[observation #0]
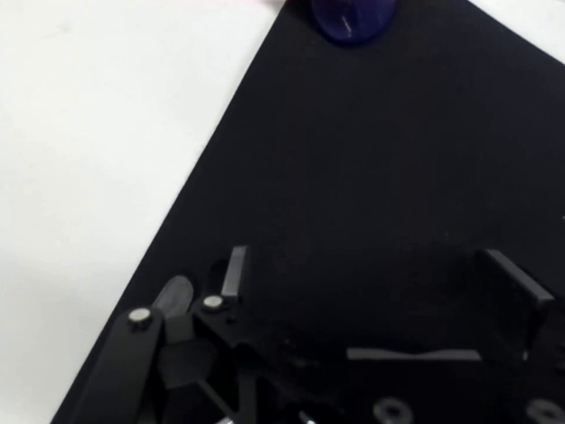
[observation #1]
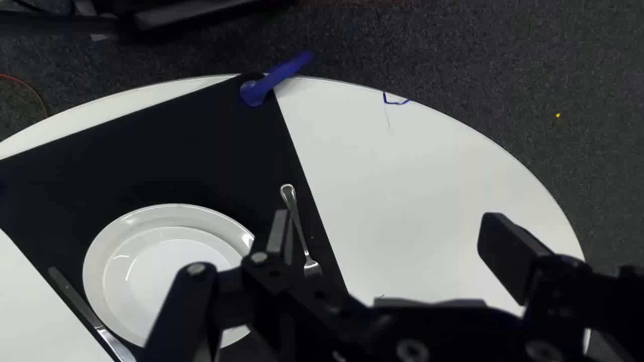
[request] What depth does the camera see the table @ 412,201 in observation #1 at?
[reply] I'd estimate 18.7 inches.
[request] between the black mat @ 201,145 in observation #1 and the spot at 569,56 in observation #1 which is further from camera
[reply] I'd go with the spot at 569,56 in observation #1.
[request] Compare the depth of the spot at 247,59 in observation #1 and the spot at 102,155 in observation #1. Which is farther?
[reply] I think the spot at 247,59 in observation #1.
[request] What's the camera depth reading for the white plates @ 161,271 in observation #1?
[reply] The white plates @ 161,271 in observation #1 sits about 18.0 inches away.
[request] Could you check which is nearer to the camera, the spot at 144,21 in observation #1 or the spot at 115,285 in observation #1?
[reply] The spot at 115,285 in observation #1 is closer.
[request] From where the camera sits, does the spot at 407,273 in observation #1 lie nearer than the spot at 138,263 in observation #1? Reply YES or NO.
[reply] NO
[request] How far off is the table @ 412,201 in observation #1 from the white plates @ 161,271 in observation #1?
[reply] I'd say 13.8 inches.
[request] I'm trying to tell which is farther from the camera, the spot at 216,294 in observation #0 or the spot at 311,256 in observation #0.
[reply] The spot at 311,256 in observation #0, by depth.
